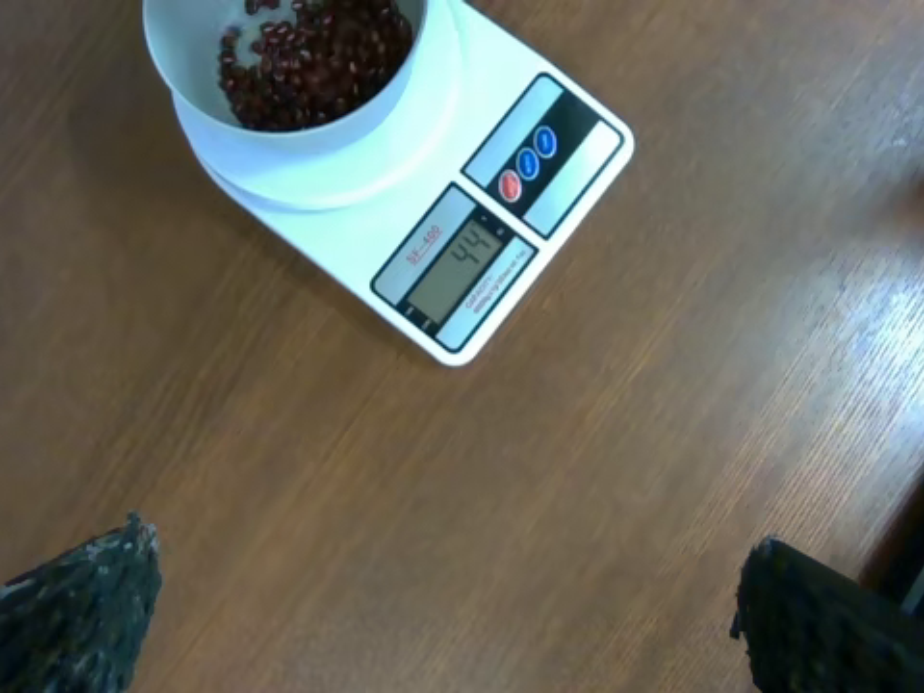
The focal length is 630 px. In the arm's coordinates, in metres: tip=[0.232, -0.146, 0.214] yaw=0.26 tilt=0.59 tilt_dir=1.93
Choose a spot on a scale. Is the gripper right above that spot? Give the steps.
Scale: at (434, 210)
Spot straight below the gripper: (487, 472)
Gap right in the picture ≈ -0.027 m
Gap up in the picture ≈ 0.129 m
Picture right, in the arm's axes = (cos(yaw), sin(yaw)) = (cos(0.26), sin(0.26)) = (0.966, 0.257)
Picture up, in the arm's axes = (-sin(yaw), cos(yaw)) = (-0.257, 0.966)
Move = gap right × picture right + gap up × picture up = -0.027 × (0.966, 0.257) + 0.129 × (-0.257, 0.966) = (-0.059, 0.118) m
New position = tip + move = (0.232, -0.146) + (-0.059, 0.118) = (0.173, -0.028) m
Length of the move = √((-0.059)² + 0.118²) = 0.132 m
Lined up (within 0.02 m)? 0.132 ≥ 0.02, so no
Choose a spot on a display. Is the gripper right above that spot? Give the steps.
Display: at (451, 276)
Spot straight below the gripper: (487, 472)
Gap right in the picture ≈ -0.018 m
Gap up in the picture ≈ 0.097 m
Picture right, in the arm's axes = (cos(yaw), sin(yaw)) = (cos(0.26), sin(0.26)) = (0.966, 0.257)
Picture up, in the arm's axes = (-sin(yaw), cos(yaw)) = (-0.257, 0.966)
Move = gap right × picture right + gap up × picture up = -0.018 × (0.966, 0.257) + 0.097 × (-0.257, 0.966) = (-0.042, 0.089) m
New position = tip + move = (0.232, -0.146) + (-0.042, 0.089) = (0.190, -0.057) m
Length of the move = √((-0.042)² + 0.089²) = 0.098 m
Lined up (within 0.02 m)? 0.098 ≥ 0.02, so no
